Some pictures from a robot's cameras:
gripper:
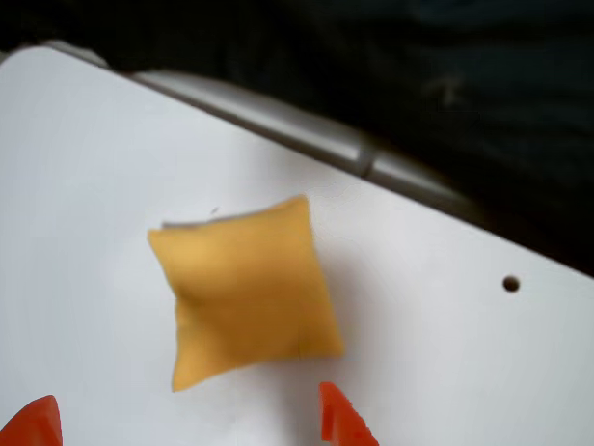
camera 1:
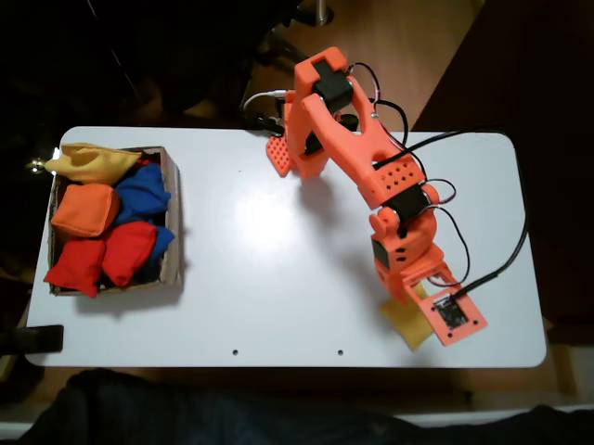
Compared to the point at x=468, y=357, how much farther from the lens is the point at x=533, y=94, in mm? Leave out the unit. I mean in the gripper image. 58
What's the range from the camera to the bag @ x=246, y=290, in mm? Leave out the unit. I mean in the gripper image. 181
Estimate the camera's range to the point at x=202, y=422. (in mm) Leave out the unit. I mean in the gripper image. 171
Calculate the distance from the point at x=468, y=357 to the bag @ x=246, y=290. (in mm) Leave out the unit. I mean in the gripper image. 127
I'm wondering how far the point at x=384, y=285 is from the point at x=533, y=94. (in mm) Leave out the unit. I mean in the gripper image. 183
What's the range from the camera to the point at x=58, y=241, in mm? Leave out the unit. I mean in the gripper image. 188
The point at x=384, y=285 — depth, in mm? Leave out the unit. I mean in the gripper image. 190
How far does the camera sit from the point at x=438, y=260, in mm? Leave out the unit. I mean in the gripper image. 195
